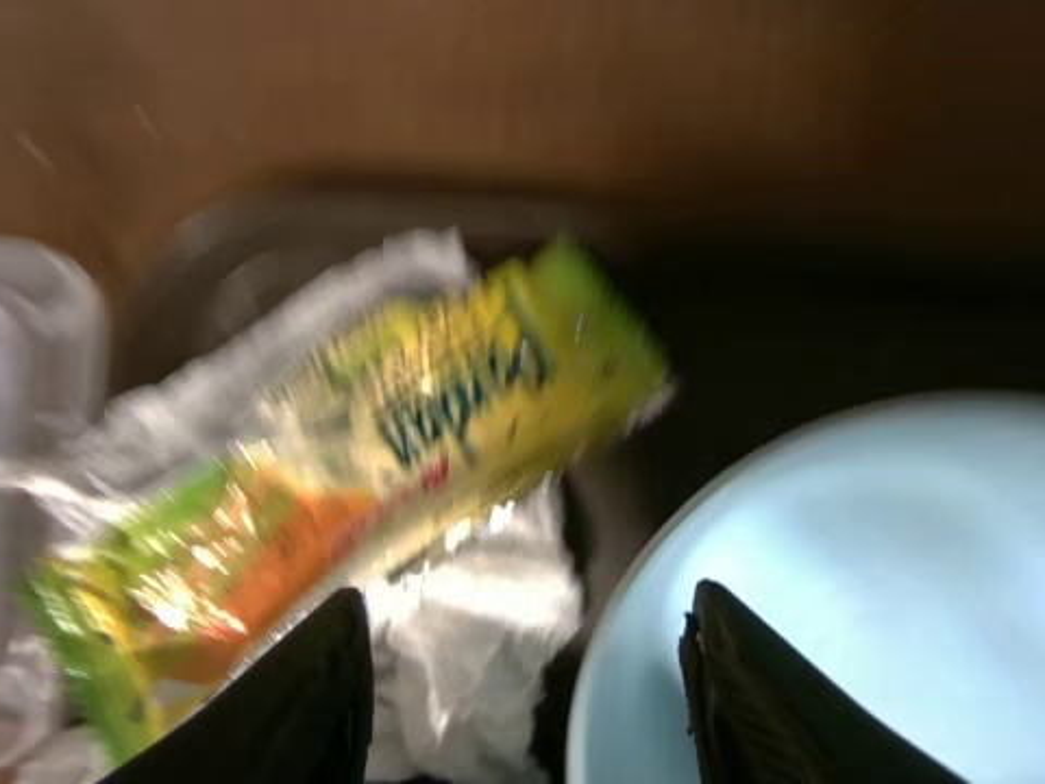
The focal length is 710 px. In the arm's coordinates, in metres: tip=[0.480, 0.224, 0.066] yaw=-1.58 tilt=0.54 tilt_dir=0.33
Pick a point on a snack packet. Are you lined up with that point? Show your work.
Snack packet: pixel (458, 395)
Where the gripper would land: (569, 573)
Error right in the image ≈ -0.022 m
Error up in the image ≈ 0.038 m
Image right, in the arm's axes = (cos(yaw), sin(yaw)) = (cos(-1.58), sin(-1.58)) = (-0.009, -1.000)
Image up, in the arm's axes = (-sin(yaw), cos(yaw)) = (1.000, -0.009)
Move = error right × image right + error up × image up = -0.022 × (-0.009, -1.000) + 0.038 × (1.000, -0.009) = (0.038, 0.022) m
Goal = tip + move = (0.480, 0.224) + (0.038, 0.022) = (0.518, 0.246) m
Distance to move = √(0.038² + 0.022²) = 0.044 m
Lined up (within 0.02 m)? 0.044 ≥ 0.02, so no
